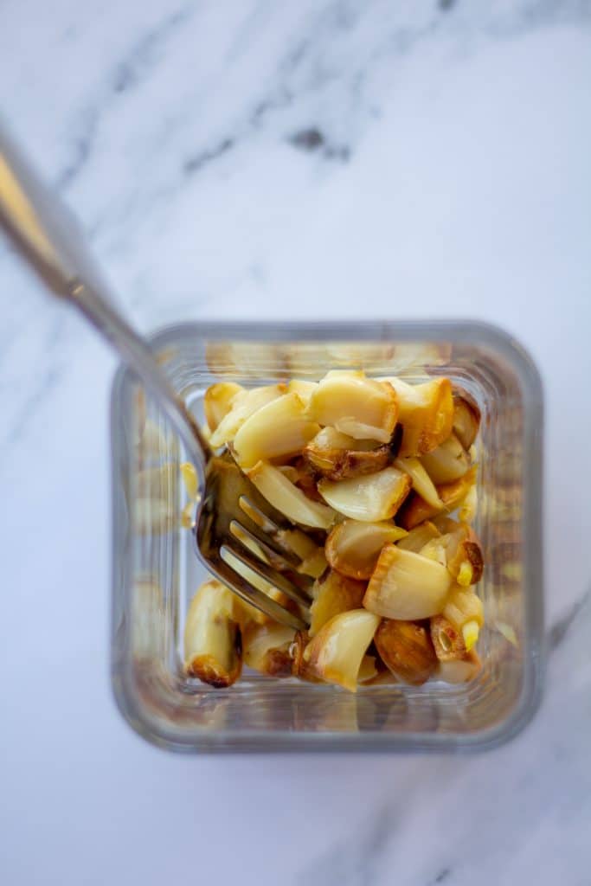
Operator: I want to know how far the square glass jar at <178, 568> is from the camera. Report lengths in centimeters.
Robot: around 38.7 centimeters
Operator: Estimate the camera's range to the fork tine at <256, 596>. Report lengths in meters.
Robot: around 0.363 meters
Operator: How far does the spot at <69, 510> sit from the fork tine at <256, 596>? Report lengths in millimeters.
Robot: around 77 millimeters
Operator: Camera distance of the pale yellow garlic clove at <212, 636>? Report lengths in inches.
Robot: around 14.5 inches
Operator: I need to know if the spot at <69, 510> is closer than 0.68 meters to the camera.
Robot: yep
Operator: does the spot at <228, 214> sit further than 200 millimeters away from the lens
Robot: yep
